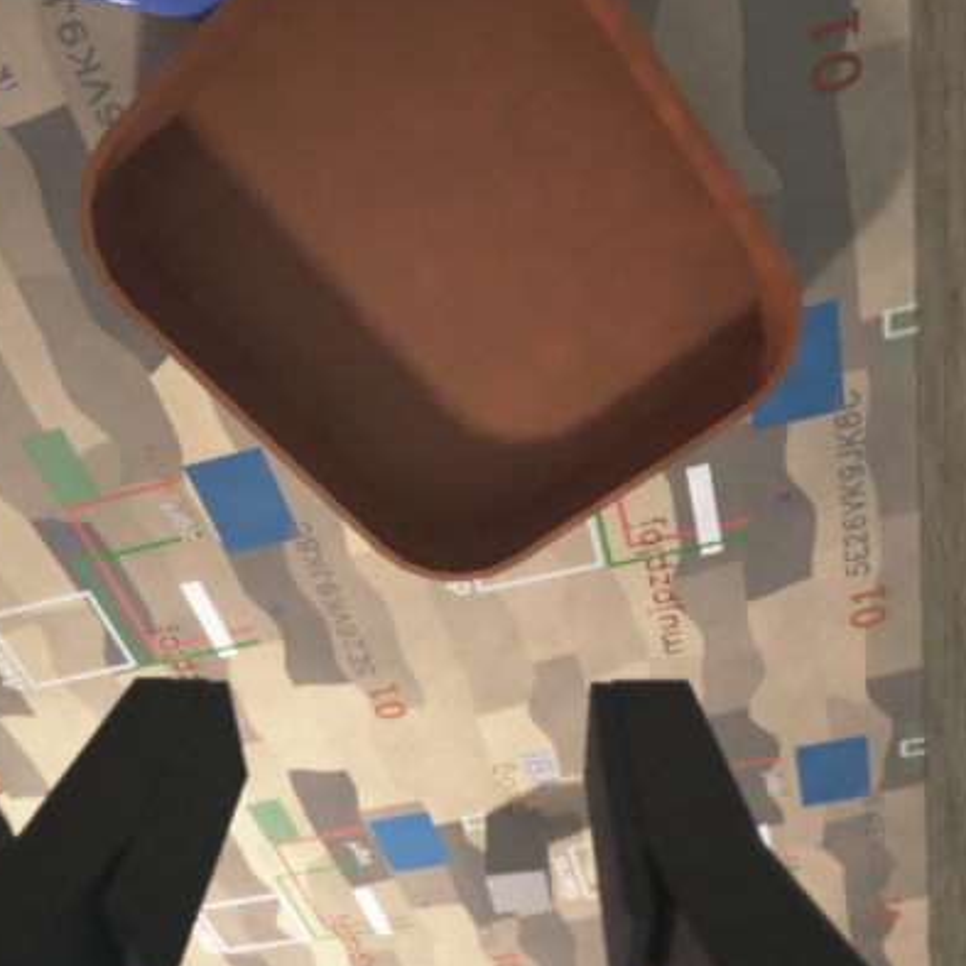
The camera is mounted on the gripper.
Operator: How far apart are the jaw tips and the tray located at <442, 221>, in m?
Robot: 0.211 m
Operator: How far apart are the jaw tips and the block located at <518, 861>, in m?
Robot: 0.349 m
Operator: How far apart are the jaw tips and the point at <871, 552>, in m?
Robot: 0.304 m
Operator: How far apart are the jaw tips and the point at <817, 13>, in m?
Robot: 0.255 m
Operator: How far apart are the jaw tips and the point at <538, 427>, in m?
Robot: 0.221 m
